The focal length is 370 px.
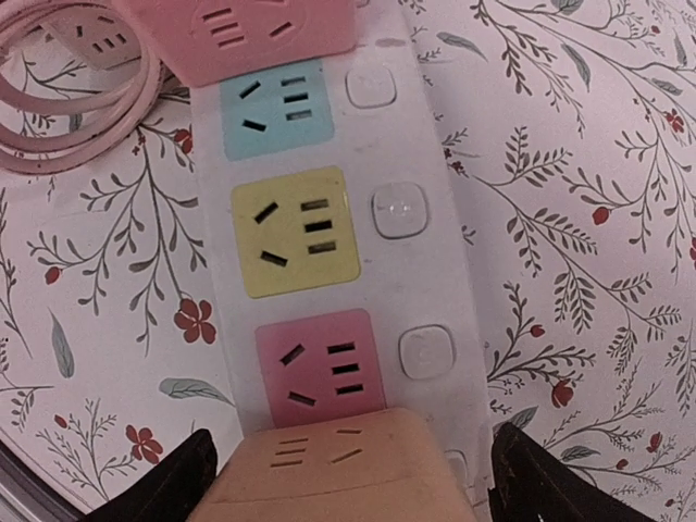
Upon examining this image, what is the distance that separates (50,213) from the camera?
13.3 centimetres

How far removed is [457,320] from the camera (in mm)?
105

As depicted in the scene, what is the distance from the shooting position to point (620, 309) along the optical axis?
0.449ft

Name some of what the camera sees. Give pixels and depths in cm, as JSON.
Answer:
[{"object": "strip", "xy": [430, 272], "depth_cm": 10.6}, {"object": "flowered table", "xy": [576, 218], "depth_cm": 13.8}]

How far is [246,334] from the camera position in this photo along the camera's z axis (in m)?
0.104

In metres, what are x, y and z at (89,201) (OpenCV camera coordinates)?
(-0.114, -0.025, 0.134)

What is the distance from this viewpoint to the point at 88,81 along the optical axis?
137 millimetres

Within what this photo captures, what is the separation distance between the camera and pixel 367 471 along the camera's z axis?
0.065 meters

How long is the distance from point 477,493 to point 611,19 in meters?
0.249

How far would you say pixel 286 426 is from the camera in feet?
0.334

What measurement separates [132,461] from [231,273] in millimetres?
108

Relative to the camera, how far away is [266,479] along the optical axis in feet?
0.221

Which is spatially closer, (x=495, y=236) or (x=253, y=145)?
(x=253, y=145)

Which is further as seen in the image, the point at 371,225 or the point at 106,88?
the point at 106,88

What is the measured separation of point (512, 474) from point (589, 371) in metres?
0.086

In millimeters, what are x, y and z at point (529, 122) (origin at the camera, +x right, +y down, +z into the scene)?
(78, -59, 140)

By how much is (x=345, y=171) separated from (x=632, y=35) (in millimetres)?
203
